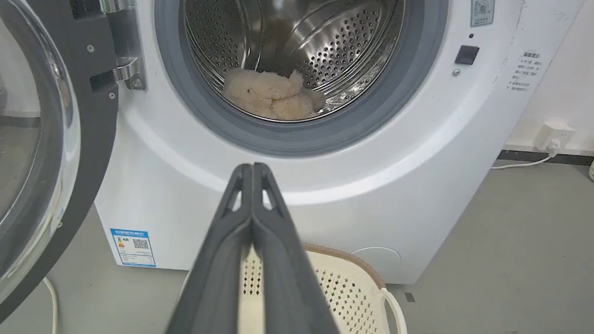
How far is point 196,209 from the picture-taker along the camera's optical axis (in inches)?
18.57

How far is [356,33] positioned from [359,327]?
1.984 ft

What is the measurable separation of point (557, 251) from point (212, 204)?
0.897m

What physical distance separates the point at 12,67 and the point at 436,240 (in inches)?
24.33

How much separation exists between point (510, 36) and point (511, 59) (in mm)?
26

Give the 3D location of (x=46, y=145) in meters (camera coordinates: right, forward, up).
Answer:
(-0.227, 0.235, 0.019)

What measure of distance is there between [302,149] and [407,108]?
15.4 cm

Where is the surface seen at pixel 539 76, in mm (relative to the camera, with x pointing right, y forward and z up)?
(293, 372, 111)

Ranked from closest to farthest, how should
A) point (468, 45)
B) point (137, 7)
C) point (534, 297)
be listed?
point (137, 7), point (468, 45), point (534, 297)

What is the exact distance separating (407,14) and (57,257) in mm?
506

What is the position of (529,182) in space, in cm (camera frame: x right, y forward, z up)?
(77.4, 104.9, -5.2)

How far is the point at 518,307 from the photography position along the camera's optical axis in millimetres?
665

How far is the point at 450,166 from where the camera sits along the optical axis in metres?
0.446

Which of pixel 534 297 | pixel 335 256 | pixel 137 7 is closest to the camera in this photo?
pixel 137 7

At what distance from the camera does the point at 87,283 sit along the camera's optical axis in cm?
54.5

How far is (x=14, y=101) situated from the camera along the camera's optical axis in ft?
0.697

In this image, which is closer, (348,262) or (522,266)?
(348,262)

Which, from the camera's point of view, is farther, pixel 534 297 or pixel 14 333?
pixel 534 297

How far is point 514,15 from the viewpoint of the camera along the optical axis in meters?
0.334

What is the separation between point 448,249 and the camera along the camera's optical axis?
767 mm

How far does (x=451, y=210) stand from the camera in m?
0.502

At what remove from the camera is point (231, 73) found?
1.885 feet

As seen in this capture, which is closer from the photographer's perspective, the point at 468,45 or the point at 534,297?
the point at 468,45
